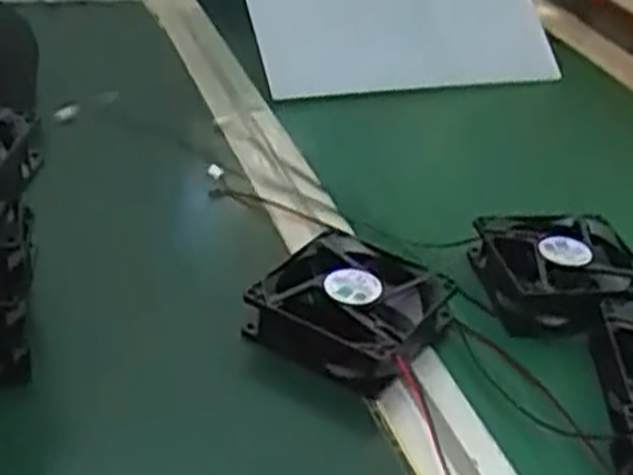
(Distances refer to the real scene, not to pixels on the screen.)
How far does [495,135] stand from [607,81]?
0.096 metres

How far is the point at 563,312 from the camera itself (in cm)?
48.5

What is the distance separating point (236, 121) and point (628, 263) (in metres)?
0.285

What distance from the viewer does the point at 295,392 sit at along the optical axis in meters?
0.463

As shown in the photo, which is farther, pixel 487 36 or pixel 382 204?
pixel 487 36

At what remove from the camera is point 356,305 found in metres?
0.452

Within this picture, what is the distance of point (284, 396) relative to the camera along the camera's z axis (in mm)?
467

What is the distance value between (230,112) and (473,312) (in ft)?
0.843

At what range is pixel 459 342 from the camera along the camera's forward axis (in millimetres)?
476

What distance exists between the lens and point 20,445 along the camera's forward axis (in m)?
0.432

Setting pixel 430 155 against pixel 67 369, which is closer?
pixel 67 369

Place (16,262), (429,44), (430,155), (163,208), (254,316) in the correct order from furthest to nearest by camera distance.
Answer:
(429,44), (430,155), (163,208), (254,316), (16,262)

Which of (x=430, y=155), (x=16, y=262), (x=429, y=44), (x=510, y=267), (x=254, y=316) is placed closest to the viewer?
(x=16, y=262)

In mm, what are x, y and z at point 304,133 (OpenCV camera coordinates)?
(-9, -79, 713)

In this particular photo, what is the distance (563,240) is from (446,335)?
3.66 inches

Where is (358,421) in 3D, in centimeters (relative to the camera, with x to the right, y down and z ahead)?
(2.0, 8.8, 44.8)

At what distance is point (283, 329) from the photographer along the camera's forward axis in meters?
0.447

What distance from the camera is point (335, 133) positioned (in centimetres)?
72.8

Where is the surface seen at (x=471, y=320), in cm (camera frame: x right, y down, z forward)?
(7.9, 4.2, 47.6)

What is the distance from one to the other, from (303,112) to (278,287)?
26.5 centimetres

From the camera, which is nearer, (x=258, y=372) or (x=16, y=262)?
(x=16, y=262)

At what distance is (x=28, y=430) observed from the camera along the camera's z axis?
43.2 cm

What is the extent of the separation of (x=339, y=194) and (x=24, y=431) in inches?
15.38
